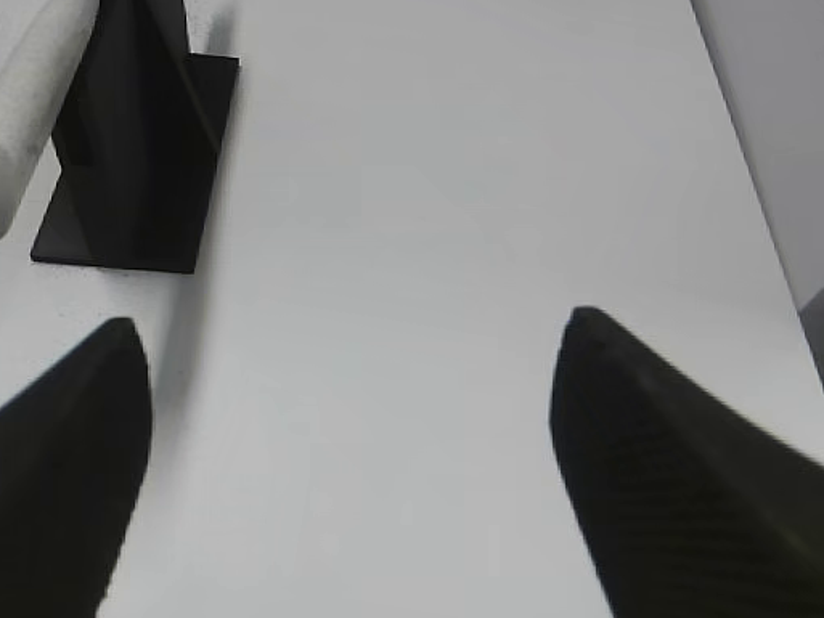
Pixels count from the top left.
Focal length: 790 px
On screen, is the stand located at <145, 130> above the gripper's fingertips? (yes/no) yes
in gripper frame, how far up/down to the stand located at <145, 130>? down: 5.2 cm
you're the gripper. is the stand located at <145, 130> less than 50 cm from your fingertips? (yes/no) yes
